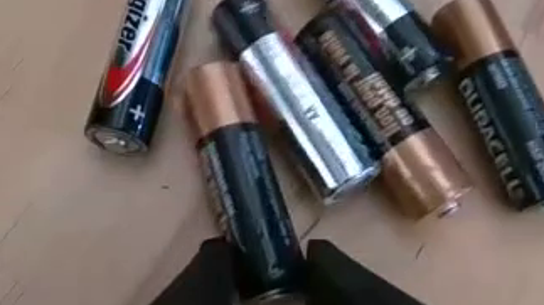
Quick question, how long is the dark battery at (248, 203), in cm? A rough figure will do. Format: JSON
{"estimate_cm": 5}
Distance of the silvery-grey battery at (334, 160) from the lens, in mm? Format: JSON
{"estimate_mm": 100}
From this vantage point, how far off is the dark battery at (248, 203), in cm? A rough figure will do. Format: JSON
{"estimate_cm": 10}
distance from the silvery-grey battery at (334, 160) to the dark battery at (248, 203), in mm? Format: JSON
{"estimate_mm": 18}
